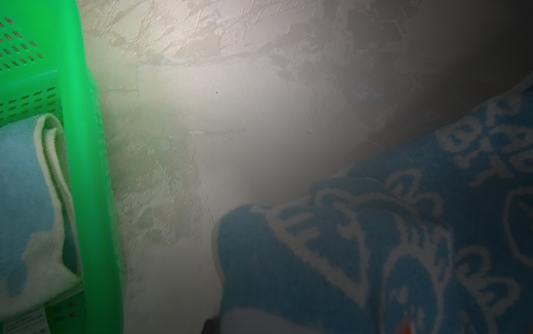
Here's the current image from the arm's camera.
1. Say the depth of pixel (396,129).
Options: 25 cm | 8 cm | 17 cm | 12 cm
25 cm
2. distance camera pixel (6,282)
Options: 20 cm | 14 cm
20 cm
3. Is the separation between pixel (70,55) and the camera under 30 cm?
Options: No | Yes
Yes
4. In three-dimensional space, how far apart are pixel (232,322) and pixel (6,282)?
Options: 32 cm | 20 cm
20 cm
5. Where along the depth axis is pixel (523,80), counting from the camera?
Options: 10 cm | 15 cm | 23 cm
23 cm
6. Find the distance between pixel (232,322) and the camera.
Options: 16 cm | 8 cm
8 cm
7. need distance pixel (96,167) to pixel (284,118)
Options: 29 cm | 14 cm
14 cm
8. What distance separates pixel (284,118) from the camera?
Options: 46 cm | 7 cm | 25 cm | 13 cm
25 cm
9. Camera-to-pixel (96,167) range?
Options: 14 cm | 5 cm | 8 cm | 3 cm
14 cm
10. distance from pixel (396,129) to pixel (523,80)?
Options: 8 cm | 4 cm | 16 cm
8 cm
